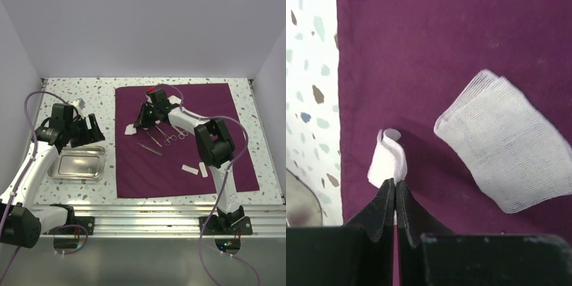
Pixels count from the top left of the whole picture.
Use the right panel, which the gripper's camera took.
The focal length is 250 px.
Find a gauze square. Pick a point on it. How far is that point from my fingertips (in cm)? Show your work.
Where the fingertips would meet: pixel (395, 185), depth ≈ 14.9 cm
Gauze square: pixel (511, 158), depth ≈ 13.0 cm
Forward = object depth − fingertip depth = 13.0 − 14.9 = -1.9 cm
Right of the fingertips ≈ 6.0 cm
Down from the fingertips ≈ -1.7 cm
Straight-line distance = √(forward² + right² + down²) = √((-1.9)² + 6.0² + (-1.7)²) = 6.5 cm
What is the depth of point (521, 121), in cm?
12.1
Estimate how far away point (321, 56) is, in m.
0.214
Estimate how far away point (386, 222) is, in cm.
8.6
